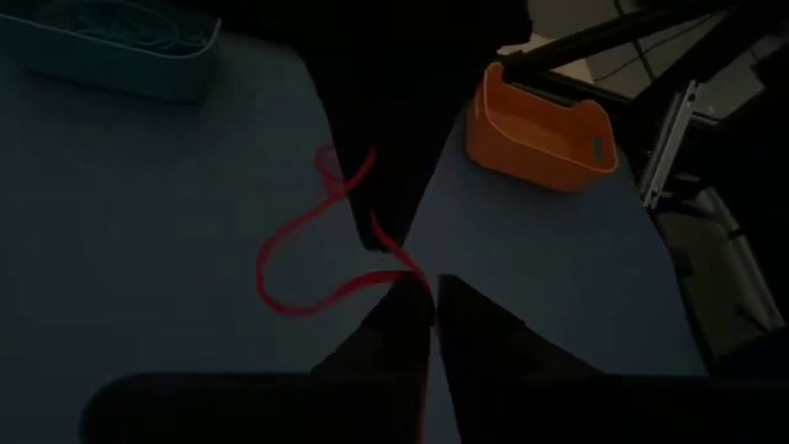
What's the move from fingertips to the teal basket at (47, 41), per gripper axis?
1. 0.247 meters right, 0.081 meters down, 0.196 meters forward
2. 0.247 meters left, 0.081 meters down, 0.196 meters forward
3. 0.247 meters left, 0.081 meters up, 0.196 meters forward
4. 0.247 meters right, 0.081 meters up, 0.196 meters forward
Answer:
3. 0.247 meters left, 0.081 meters up, 0.196 meters forward
How far does the TCP still need to travel forward to reach the level of the orange basket at (557, 133)?
1. 0.711 meters
2. 0.208 meters
3. 0.113 meters
4. 0.385 meters
Answer:
4. 0.385 meters
Does aligning the hand with the orange basket at (557, 133) involve moving right?
1. No
2. Yes
Answer:
2. Yes
